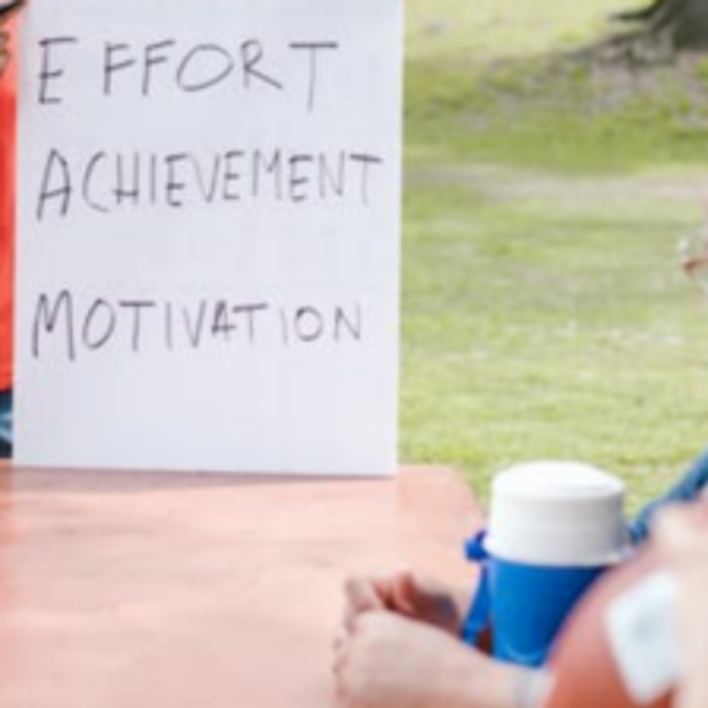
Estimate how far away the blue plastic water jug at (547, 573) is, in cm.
216.8
